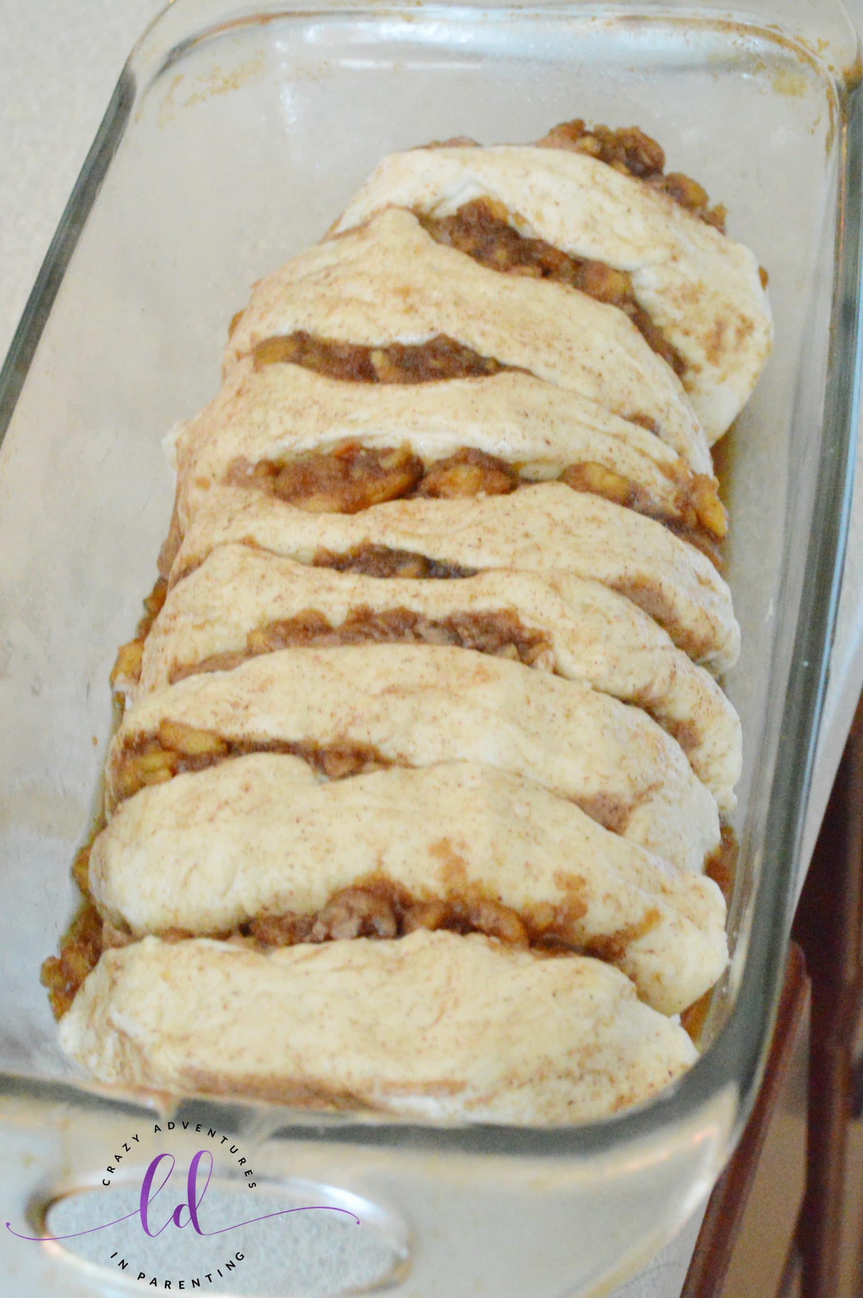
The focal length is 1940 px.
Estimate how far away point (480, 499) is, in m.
0.337
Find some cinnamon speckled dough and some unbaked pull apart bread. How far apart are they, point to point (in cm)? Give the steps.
Cinnamon speckled dough: pixel (407, 846), depth: about 30.0 cm
Unbaked pull apart bread: pixel (440, 660), depth: about 31.6 cm
Difference in the image plane: about 2.9 cm
Depth difference = 31.6 - 30.0 = 1.6 cm
Total distance = sqrt(difference in the image plane^2 + depth difference^2) = sqrt(2.9^2 + 1.6^2) = 3.3 cm
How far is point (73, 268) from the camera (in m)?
0.377
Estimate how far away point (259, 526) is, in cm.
34.0
